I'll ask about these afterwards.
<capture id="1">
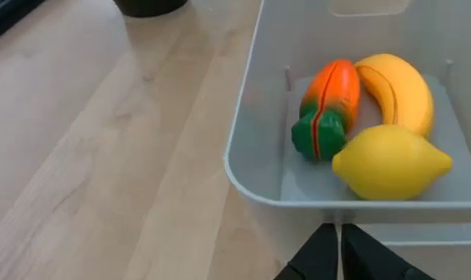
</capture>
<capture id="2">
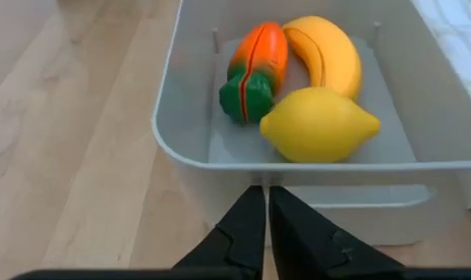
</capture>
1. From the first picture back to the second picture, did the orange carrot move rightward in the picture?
no
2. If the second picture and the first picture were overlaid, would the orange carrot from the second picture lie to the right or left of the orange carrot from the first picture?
left
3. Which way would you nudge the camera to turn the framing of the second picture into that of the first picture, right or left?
left
